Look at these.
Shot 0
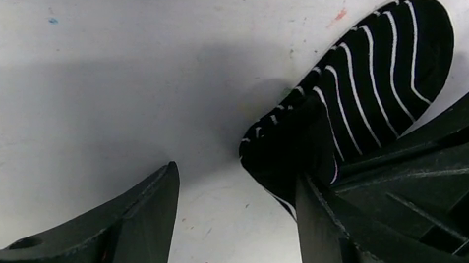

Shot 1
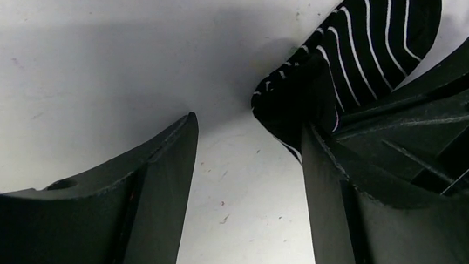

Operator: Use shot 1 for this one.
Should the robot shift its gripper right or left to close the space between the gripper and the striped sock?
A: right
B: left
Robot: A
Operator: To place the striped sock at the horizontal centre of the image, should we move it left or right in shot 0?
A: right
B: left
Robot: B
